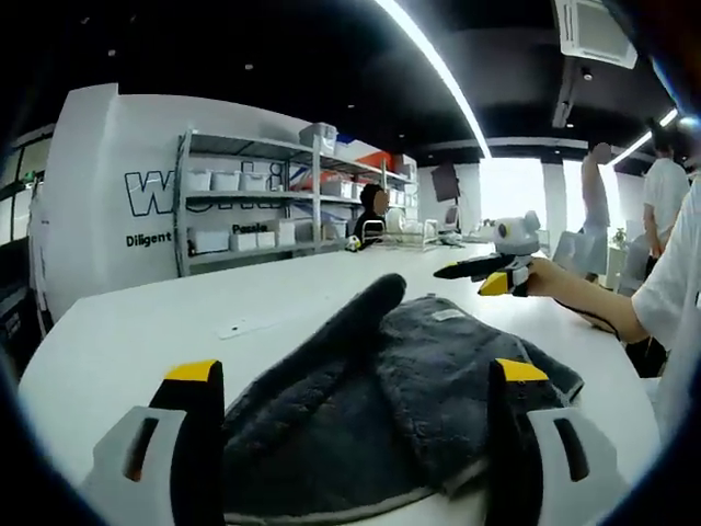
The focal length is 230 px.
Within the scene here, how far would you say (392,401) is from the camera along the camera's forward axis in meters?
0.164

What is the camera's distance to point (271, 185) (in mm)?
2864

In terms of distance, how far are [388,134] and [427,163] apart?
2.071 m

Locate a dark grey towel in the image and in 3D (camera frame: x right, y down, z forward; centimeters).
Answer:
[383,395], at (2.7, 11.6, 17.8)

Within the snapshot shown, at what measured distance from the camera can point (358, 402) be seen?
17.4cm

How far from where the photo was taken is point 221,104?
209.6 centimetres

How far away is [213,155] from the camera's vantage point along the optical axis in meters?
2.108

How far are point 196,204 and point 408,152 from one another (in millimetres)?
5316

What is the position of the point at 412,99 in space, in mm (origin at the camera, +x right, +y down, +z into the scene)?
(982, -2711, 3052)

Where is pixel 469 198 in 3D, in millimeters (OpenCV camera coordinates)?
(3260, -1785, 5746)

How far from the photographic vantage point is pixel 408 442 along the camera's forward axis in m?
0.117

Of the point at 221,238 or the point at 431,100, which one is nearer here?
the point at 221,238

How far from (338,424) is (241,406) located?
79mm

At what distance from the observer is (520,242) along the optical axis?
0.295 metres

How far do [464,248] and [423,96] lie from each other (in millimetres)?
3054

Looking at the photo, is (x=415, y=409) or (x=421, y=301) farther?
(x=421, y=301)

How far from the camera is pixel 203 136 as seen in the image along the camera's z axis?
5.046 feet

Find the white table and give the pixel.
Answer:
(122, 341)

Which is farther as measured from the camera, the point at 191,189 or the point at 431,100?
the point at 431,100
